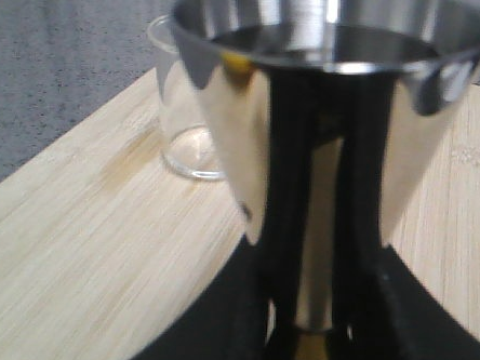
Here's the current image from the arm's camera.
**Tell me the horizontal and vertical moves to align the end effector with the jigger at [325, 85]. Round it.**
Right by 0 centimeters, then up by 5 centimeters

